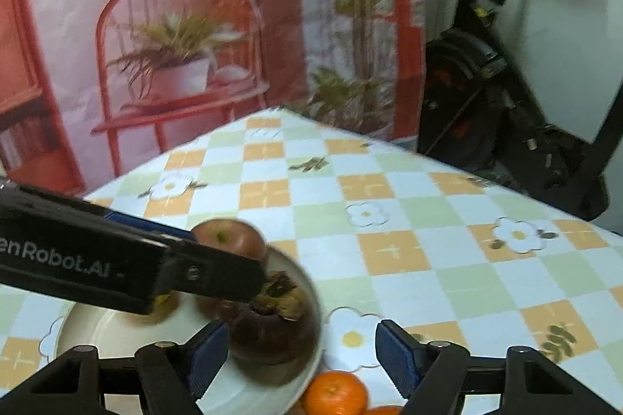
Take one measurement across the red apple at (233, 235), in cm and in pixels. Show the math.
Physical size ≈ 5.4 cm
Opposite edges: (197, 224), (267, 247)
Size in pixels = √((267 − 197)² + (247 − 224)²) = 74 px
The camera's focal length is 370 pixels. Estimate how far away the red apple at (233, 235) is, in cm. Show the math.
Depth = focal length × physical size ÷ size in pixels = 370 × 5.4 ÷ 74 = 27.0 cm
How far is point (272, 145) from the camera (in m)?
0.498
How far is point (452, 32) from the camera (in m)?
0.967
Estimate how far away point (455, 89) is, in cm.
103.5
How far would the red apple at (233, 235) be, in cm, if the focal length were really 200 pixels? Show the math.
Depth = focal length × physical size ÷ size in pixels = 200 × 5.4 ÷ 74 = 14.6 cm
